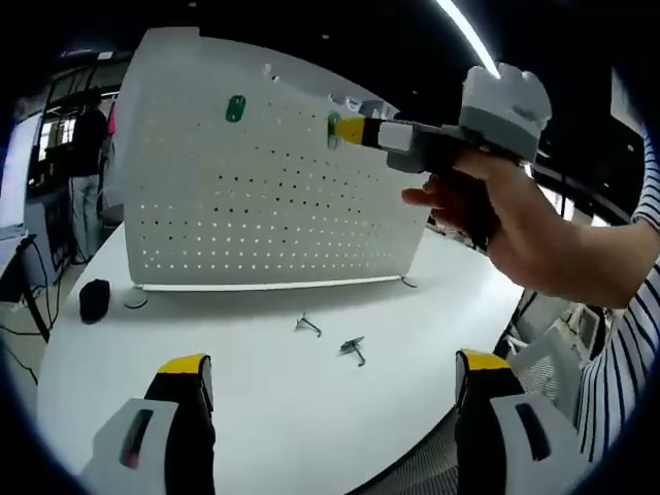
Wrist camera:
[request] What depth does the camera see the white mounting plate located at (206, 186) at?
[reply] Approximately 0.285m.
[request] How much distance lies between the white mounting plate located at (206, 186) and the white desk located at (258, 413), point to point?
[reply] Approximately 0.318m.
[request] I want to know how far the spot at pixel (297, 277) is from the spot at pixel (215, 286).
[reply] Approximately 0.171m.
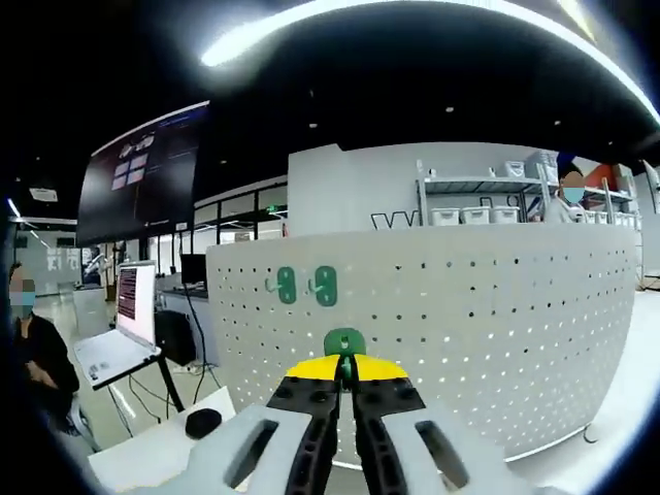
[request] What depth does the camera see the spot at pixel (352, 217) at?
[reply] Approximately 2.787m.
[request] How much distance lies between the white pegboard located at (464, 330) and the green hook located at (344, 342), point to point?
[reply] Approximately 0.142m.
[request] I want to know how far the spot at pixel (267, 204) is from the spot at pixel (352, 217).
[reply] Approximately 1.911m.
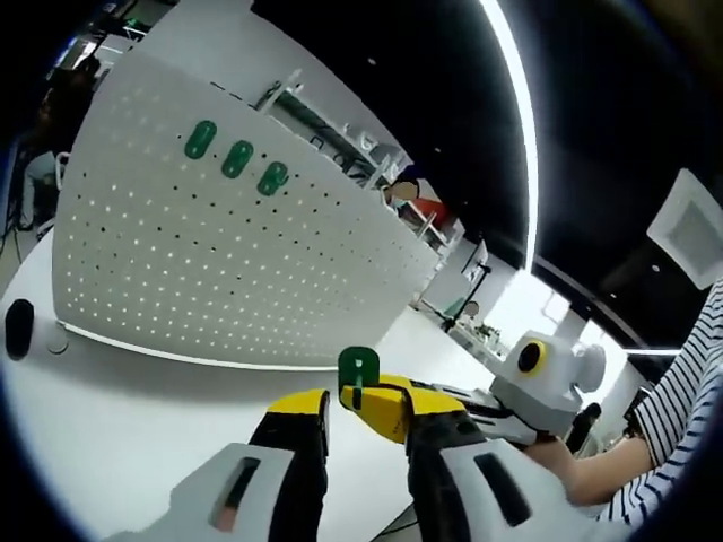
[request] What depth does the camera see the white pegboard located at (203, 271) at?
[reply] Approximately 0.257m.
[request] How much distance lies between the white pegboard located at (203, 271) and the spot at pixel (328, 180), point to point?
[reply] Approximately 0.203m.
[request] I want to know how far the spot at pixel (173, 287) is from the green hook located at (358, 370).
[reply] Approximately 0.268m.
